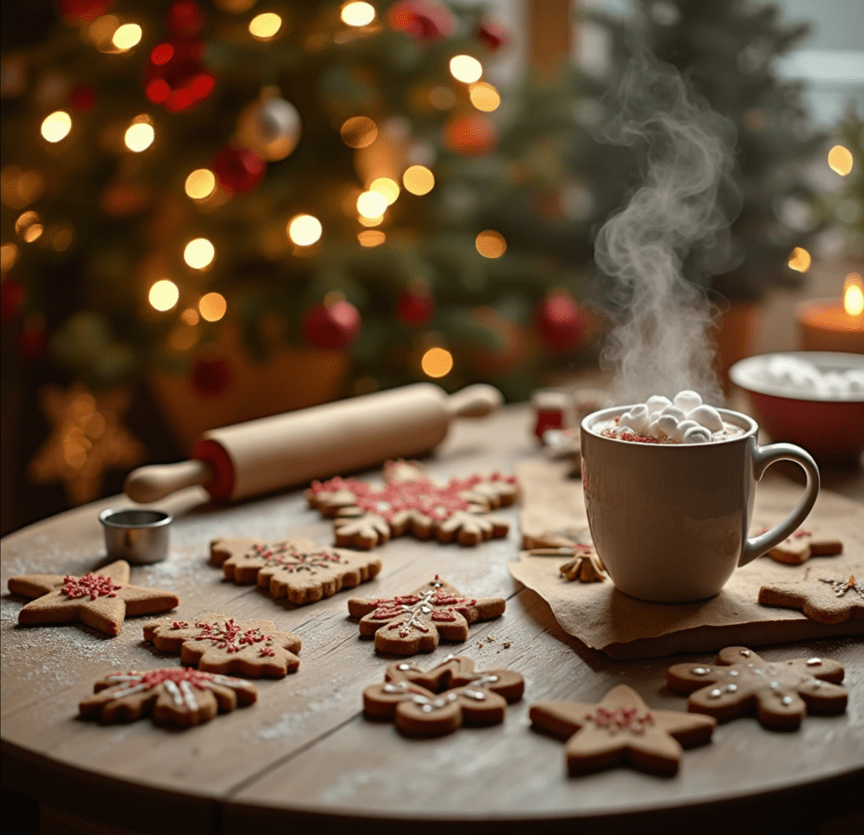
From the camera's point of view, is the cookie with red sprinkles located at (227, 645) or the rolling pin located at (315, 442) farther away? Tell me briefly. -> Farther: the rolling pin
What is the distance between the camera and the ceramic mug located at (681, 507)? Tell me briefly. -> Maybe 31.1 inches.
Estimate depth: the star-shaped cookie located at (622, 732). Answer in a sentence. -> The star-shaped cookie located at (622, 732) sits about 27.4 inches away.
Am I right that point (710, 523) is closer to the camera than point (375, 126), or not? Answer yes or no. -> Yes
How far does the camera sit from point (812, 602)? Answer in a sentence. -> It's about 31.4 inches away.
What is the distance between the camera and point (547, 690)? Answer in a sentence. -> I'd say 29.3 inches.
